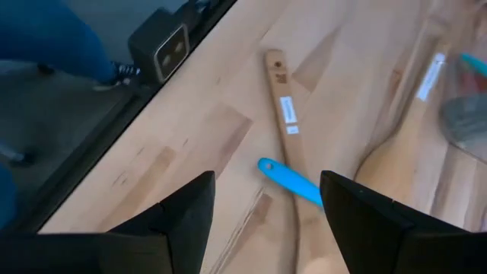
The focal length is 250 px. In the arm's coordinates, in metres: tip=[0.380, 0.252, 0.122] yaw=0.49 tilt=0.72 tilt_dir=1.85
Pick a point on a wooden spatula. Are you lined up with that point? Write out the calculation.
Wooden spatula: at (288, 129)
Where the gripper would land if it went straight down: (234, 202)
Gap right in the picture ≈ 0.052 m
Gap up in the picture ≈ 0.071 m
Picture right, in the arm's axes = (cos(yaw), sin(yaw)) = (cos(0.49), sin(0.49)) = (0.882, 0.471)
Picture up, in the arm's axes = (-sin(yaw), cos(yaw)) = (-0.471, 0.882)
Move = gap right × picture right + gap up × picture up = 0.052 × (0.882, 0.471) + 0.071 × (-0.471, 0.882) = (0.012, 0.087) m
Goal = tip + move = (0.380, 0.252) + (0.012, 0.087) = (0.392, 0.339) m
Length of the move = √(0.012² + 0.087²) = 0.088 m
Lined up (within 0.02 m)? 0.088 ≥ 0.02, so no
